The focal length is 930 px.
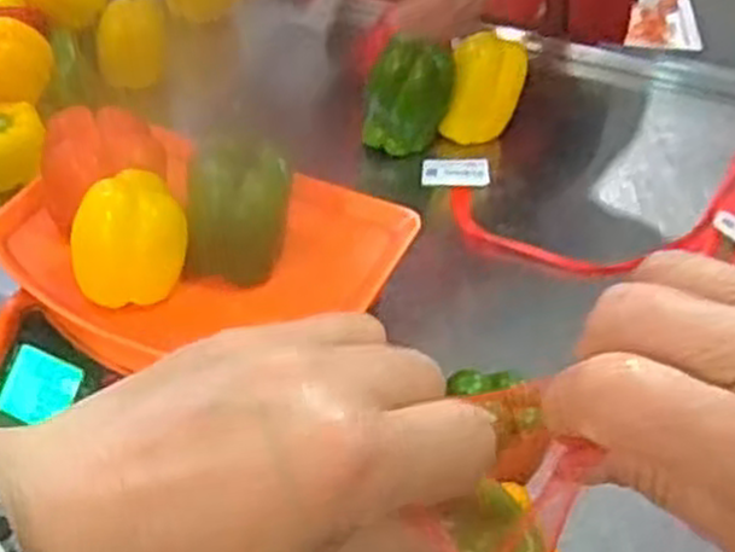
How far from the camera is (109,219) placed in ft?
2.004

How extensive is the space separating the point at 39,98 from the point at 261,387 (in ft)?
2.642

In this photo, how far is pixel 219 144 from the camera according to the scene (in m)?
0.652

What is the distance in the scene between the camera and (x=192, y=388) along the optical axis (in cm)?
23.2

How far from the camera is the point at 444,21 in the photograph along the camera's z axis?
2.809ft

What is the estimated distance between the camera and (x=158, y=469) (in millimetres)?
216

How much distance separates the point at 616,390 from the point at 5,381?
54.4 cm

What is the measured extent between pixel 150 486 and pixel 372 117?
0.830 meters

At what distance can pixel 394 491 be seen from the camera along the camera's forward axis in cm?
23.1

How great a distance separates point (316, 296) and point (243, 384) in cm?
46.1

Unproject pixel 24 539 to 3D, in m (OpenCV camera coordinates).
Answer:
(-0.080, 0.061, 0.202)

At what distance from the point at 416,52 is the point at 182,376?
788 millimetres

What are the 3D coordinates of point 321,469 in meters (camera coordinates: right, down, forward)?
(-0.012, 0.046, 0.221)

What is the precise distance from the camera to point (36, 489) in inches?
8.21

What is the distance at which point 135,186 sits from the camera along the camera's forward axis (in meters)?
0.623

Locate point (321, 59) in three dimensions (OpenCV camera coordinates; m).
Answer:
(-0.070, -0.271, 1.256)

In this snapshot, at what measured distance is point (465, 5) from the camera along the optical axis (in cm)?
85.7
